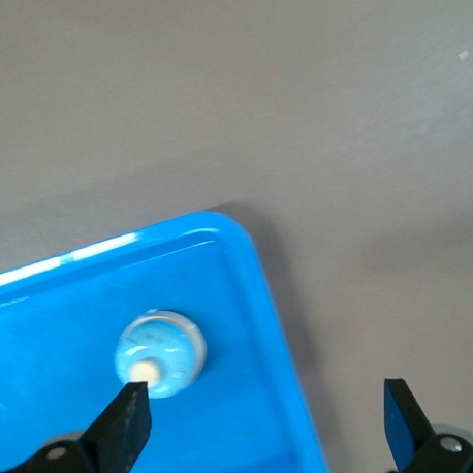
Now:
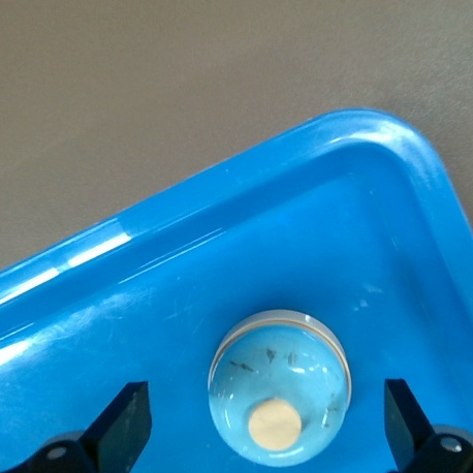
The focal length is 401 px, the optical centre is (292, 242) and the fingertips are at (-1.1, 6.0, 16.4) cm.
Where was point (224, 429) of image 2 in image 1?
[119, 369]
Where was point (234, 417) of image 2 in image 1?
[124, 366]
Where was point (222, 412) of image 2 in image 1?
[119, 361]
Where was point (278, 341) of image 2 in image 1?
[155, 330]
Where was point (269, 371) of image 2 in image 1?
[147, 346]
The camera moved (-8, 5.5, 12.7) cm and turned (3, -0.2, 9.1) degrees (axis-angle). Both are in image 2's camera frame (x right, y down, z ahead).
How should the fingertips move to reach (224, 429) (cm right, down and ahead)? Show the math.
Match in image 1: (119, 369)
Lens distortion: small
Without the rotation = (119, 369) rotated by (-3, 0.2, -9.1) degrees = (142, 419)
Parallax in x = 142 - 224 = -82 px
Pixels from centre = 142 - 292 = -150 px
Depth = (focal length * move right - pixels from centre * move ahead) / parallax = (401 * (-8) - (-150) * 12.7) / (-82) = (-3208 - (-1905)) / (-82) = -1303 / (-82) = 15.9 cm
Right of the camera = (x - centre x) * depth / focal length = (224 - 292) * 15.9 / 401 = -2.7 cm
Down from the camera = (y - centre y) * depth / focal length = (429 - 242) * 15.9 / 401 = 7.4 cm
From the fingertips = (right, down, depth) - fingertips = (-2.7, 7.4, 15.9) - (-1.1, 6.0, 16.4) = (-1.6, 1.4, -0.5) cm
Between the fingers? maybe
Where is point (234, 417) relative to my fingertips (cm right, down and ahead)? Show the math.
Match in image 1: (124, 366)
Lens distortion: small
Without the rotation = (124, 366) rotated by (-3, 0.2, -9.1) degrees = (146, 415)
Parallax in x = 146 - 234 = -88 px
Pixels from centre = 146 - 292 = -146 px
Depth = (focal length * move right - pixels from centre * move ahead) / parallax = (401 * (-8) - (-146) * 12.7) / (-88) = (-3208 - (-1854.2)) / (-88) = -1353.8 / (-88) = 15.4 cm
Right of the camera = (x - centre x) * depth / focal length = (234 - 292) * 15.4 / 401 = -2.2 cm
Down from the camera = (y - centre y) * depth / focal length = (417 - 242) * 15.4 / 401 = 6.7 cm
From the fingertips = (right, down, depth) - fingertips = (-2.2, 6.7, 15.4) - (-1.1, 6.0, 16.4) = (-1.1, 0.7, -1.0) cm
Between the fingers? yes
